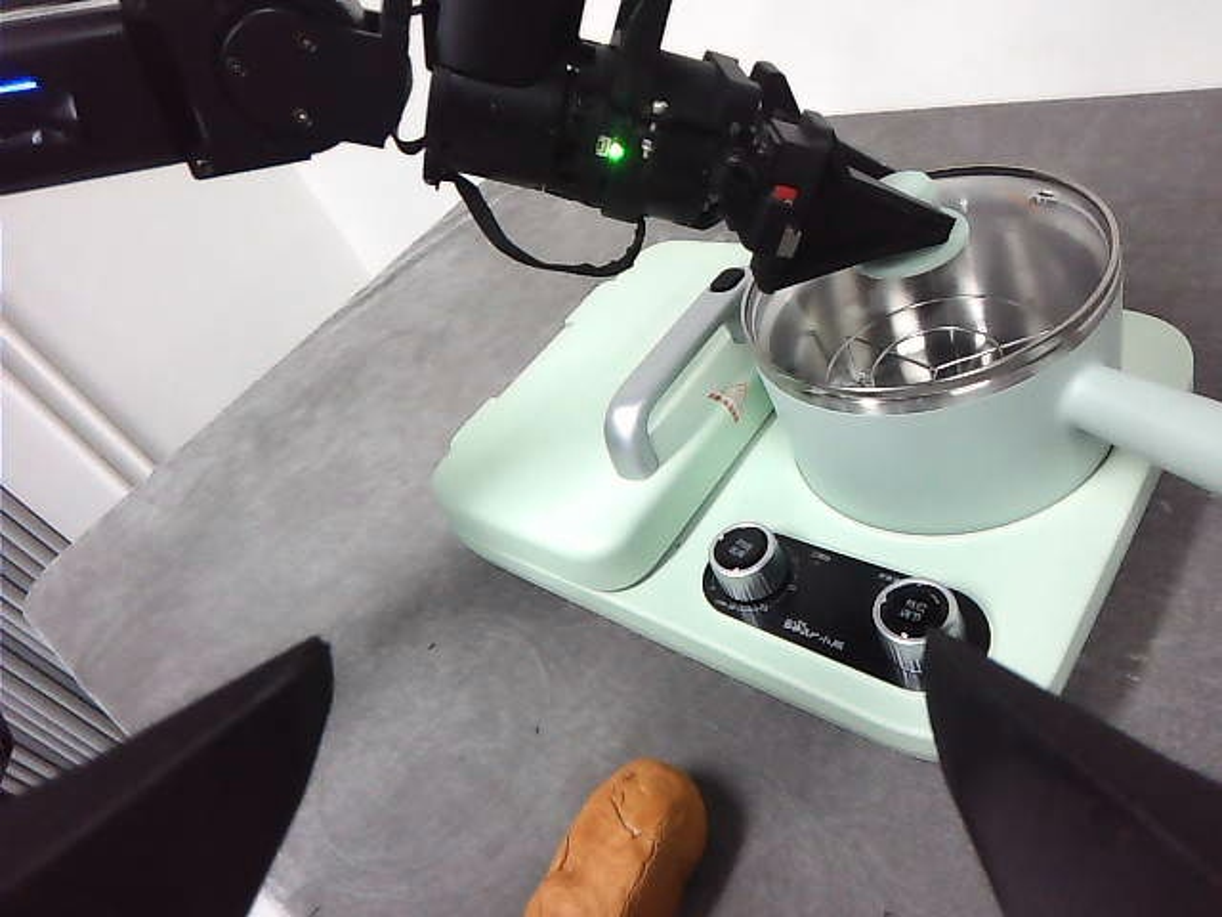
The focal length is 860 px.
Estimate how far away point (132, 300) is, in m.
1.403
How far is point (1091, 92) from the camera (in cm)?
68.9
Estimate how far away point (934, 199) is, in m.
0.354
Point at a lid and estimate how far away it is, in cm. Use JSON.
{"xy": [923, 329], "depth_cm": 40.2}
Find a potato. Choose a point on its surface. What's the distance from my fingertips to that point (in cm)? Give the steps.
Where the fingertips would meet: pixel (633, 662), depth: about 12.3 cm
Potato: pixel (631, 851), depth: about 35.2 cm
Ahead = object depth - fingertip depth = 35.2 - 12.3 = 22.9 cm
Right of the fingertips: about 0.1 cm
Down from the fingertips: about 13.1 cm
Distance = sqrt(ahead^2 + right^2 + down^2) = sqrt(22.9^2 + 0.1^2 + 13.1^2) = 26.4 cm
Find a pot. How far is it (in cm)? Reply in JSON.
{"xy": [948, 390], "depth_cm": 33.2}
